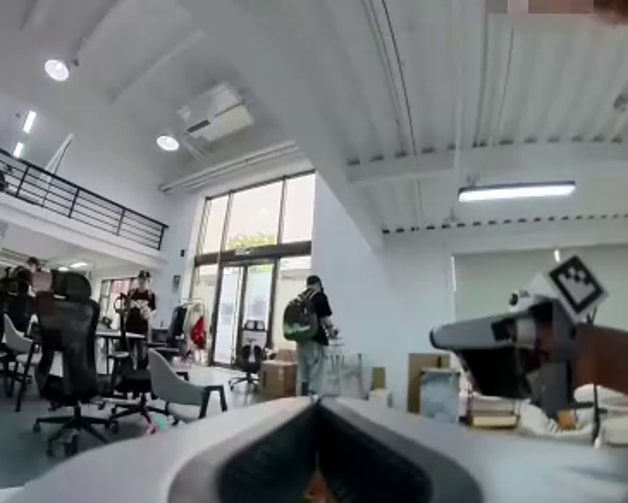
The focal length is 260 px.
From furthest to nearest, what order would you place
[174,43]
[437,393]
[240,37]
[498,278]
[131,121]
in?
[131,121] > [174,43] > [498,278] > [437,393] > [240,37]

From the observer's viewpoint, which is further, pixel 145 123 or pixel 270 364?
pixel 145 123

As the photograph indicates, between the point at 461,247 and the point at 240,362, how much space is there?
394.4cm

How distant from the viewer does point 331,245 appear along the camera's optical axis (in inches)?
185.24

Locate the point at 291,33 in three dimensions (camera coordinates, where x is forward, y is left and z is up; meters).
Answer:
(1.342, 0.135, 1.346)

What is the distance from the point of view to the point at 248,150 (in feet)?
19.041

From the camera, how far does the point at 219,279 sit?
5.938 meters

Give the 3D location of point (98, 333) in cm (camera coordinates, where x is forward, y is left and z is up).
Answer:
(211.9, 221.2, -81.0)

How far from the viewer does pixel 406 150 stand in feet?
7.536

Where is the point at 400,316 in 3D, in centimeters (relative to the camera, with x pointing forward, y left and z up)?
(382.7, -134.1, -99.6)

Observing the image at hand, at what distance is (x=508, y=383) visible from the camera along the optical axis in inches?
9.08

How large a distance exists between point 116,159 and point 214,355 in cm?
559.9

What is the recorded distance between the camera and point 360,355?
3666 mm

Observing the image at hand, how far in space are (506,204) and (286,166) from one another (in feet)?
14.341

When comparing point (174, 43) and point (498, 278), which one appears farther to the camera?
point (174, 43)

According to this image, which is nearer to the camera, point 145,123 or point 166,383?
point 166,383

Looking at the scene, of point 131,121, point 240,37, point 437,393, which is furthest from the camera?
point 131,121

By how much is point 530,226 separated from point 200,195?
24.799 ft

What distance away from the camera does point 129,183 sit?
602.5cm

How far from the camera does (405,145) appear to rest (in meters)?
2.260

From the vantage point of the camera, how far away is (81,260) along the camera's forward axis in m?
5.742

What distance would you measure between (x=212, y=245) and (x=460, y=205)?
5.640 m

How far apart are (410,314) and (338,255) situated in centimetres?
159.9
